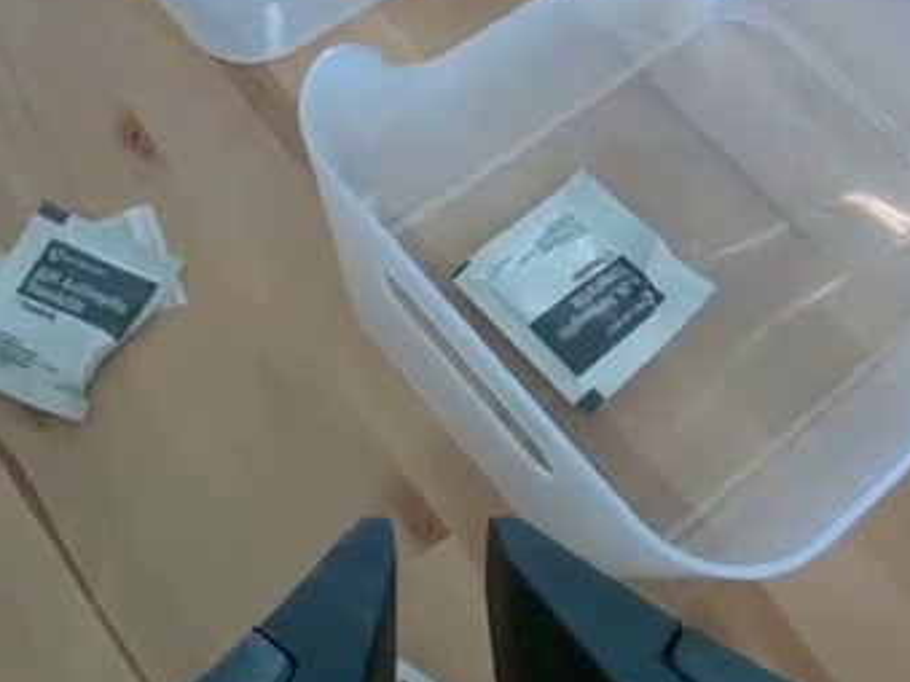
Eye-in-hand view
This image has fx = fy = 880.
Is the gripper to the right of the pale packet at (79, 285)? (Y/N)
Y
Looking at this image, if the gripper moves 13 inches forward, will the fingertips travel beyond the pale packet? (Y/N)
Y
